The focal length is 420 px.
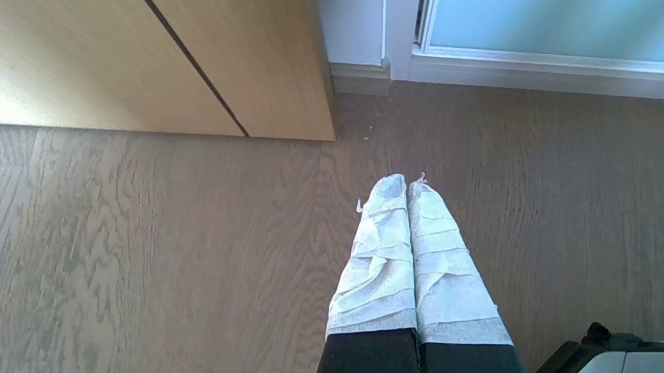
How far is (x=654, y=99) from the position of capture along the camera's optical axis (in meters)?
0.71

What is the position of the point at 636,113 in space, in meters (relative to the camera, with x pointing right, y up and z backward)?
(0.548, 0.133, -0.707)

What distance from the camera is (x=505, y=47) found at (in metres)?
0.67

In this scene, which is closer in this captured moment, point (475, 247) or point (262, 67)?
point (262, 67)

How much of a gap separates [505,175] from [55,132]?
2.628 feet

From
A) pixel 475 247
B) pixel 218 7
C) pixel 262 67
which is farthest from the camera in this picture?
pixel 475 247

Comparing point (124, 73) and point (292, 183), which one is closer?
point (124, 73)

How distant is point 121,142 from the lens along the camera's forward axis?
763 millimetres

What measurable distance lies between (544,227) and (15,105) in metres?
0.88

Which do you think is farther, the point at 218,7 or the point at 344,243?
the point at 344,243

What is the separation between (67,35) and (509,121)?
657 millimetres

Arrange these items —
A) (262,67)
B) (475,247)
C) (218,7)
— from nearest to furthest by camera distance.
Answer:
(218,7)
(262,67)
(475,247)

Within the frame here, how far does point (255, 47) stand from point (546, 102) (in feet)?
1.76

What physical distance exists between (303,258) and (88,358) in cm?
37.1

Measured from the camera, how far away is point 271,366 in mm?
639

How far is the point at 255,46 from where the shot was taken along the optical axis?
18.68 inches

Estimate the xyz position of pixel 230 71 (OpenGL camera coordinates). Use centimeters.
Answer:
(-12.4, 14.2, -53.1)

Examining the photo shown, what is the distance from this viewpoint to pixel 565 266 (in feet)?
2.12

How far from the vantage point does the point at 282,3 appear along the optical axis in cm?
40.2

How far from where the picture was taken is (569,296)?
24.92 inches

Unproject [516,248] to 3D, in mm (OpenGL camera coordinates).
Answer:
(308, -102, -663)

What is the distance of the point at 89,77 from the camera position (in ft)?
1.91

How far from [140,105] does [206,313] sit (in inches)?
13.25
